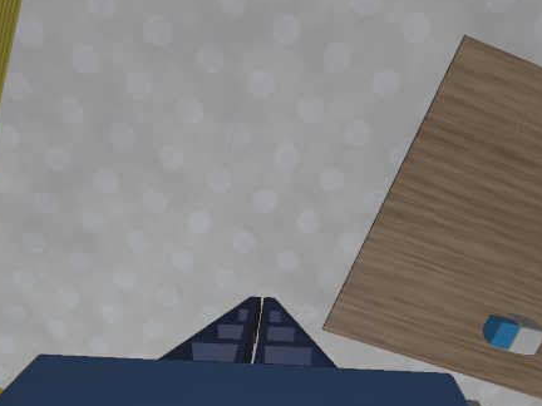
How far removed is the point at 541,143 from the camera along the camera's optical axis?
22.7 centimetres

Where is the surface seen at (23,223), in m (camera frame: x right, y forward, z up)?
(-0.197, 0.271, -0.016)

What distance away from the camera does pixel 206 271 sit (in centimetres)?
27.6

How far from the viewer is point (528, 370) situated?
290 mm

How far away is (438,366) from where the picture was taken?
11.56 inches

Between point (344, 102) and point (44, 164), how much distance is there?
0.744 ft

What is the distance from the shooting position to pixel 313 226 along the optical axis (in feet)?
0.849

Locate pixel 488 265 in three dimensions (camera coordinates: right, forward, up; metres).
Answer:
(0.175, 0.259, -0.050)

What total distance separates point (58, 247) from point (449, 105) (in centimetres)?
31.9

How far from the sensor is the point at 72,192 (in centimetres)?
26.0

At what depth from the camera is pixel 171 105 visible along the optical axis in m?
0.235

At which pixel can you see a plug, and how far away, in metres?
[513, 333], 0.260 metres

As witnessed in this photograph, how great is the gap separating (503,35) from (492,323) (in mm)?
220

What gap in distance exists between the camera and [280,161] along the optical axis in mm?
243
